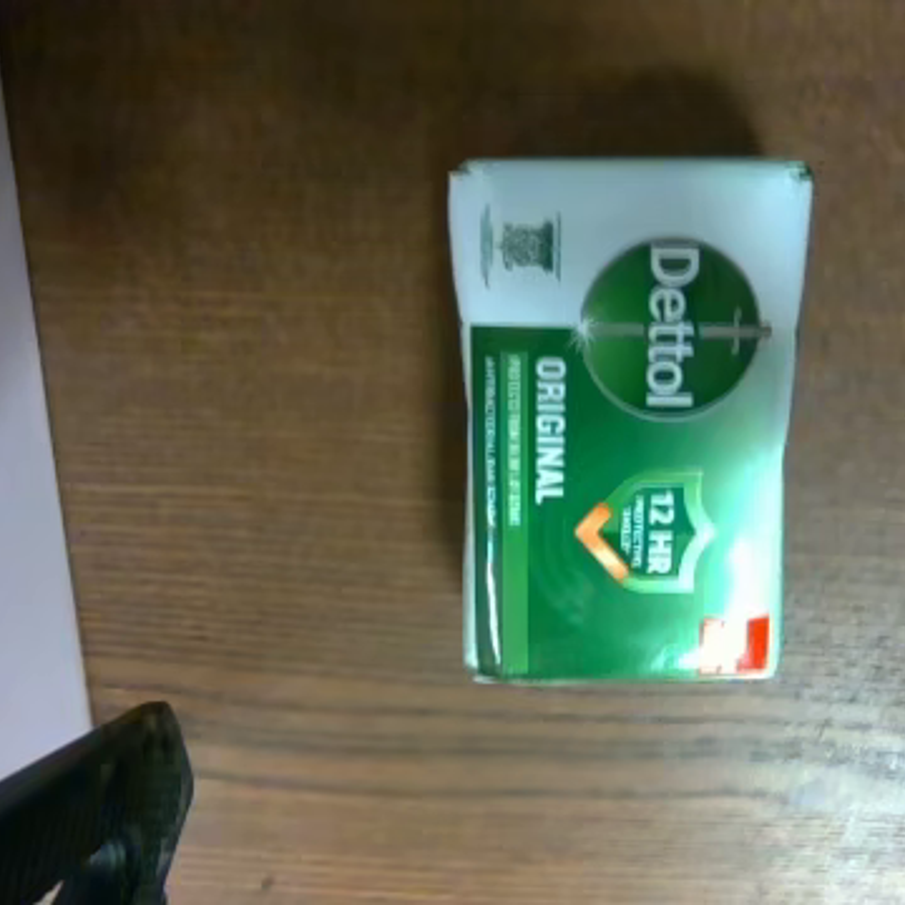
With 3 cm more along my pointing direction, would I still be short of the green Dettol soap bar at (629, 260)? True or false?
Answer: True.
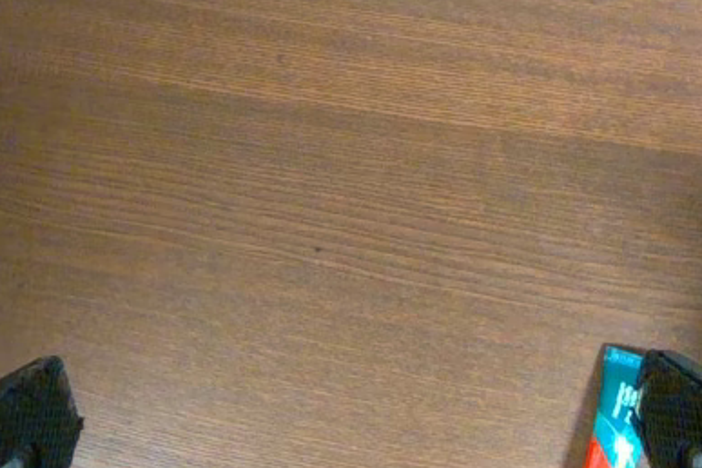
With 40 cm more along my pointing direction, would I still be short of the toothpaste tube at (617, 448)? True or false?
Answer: False.
